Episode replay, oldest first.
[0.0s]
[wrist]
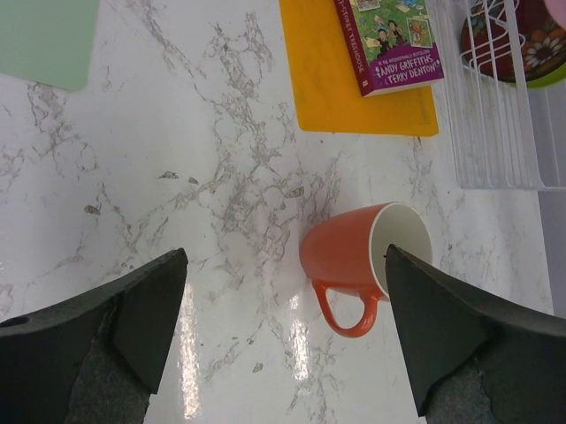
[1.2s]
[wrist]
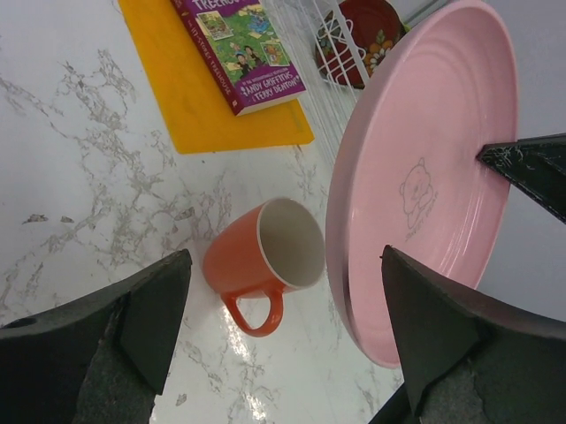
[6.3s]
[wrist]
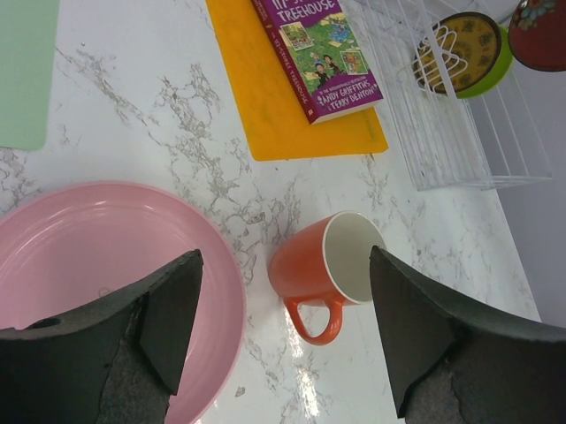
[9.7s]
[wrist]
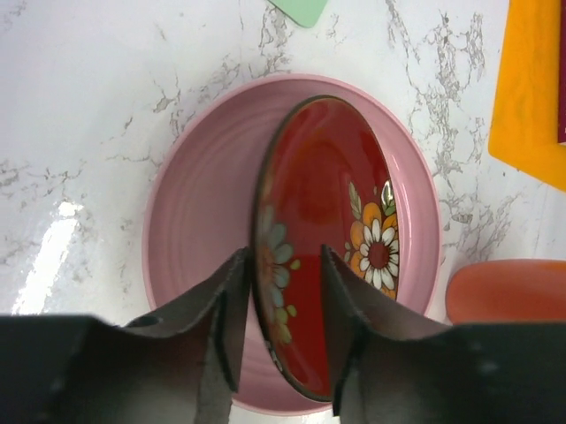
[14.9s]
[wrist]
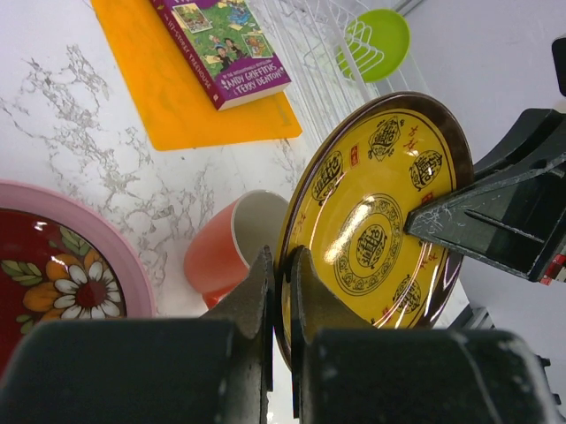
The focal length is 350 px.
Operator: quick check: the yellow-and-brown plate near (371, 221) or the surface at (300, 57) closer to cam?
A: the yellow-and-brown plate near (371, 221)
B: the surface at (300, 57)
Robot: A
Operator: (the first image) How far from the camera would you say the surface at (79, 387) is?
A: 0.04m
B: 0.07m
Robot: B
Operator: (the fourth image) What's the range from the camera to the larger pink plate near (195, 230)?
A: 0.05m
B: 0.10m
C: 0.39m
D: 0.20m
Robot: D
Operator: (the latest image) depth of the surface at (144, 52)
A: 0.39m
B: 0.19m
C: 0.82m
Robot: A
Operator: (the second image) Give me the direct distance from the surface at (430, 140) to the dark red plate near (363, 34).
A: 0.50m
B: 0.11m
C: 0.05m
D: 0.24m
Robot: A
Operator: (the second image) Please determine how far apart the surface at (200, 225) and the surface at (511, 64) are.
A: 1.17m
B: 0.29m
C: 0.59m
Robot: B
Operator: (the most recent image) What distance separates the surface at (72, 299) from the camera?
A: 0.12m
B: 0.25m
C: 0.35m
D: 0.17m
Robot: B
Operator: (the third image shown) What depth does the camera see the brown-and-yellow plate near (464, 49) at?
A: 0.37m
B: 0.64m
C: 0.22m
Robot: B
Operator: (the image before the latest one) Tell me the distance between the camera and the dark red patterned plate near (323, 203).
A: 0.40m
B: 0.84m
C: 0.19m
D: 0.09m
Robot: C
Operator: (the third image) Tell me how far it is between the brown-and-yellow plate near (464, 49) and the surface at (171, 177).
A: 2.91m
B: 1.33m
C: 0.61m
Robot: C
